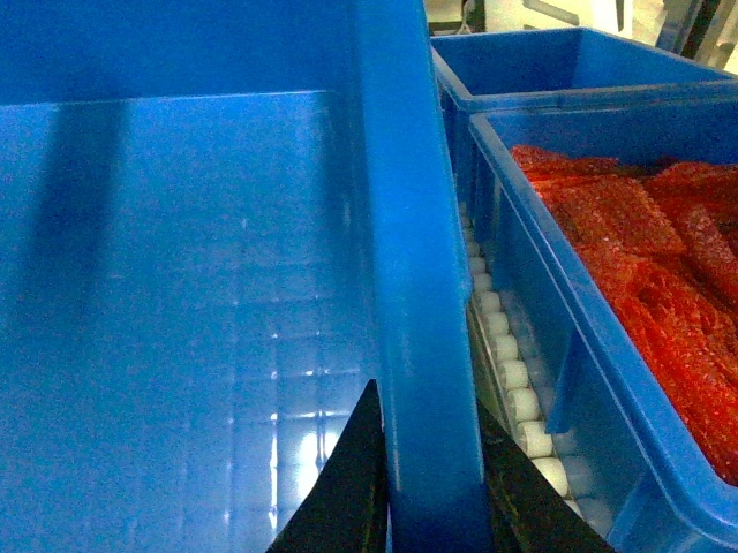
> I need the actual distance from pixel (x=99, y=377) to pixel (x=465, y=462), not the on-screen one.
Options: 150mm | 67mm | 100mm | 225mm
225mm
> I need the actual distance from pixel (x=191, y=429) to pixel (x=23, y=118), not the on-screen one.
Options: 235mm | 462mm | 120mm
235mm
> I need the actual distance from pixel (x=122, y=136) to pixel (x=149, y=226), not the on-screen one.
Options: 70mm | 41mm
70mm
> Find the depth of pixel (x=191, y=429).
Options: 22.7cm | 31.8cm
22.7cm
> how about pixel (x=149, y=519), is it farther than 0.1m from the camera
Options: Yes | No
Yes
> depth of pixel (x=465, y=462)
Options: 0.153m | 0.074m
0.074m
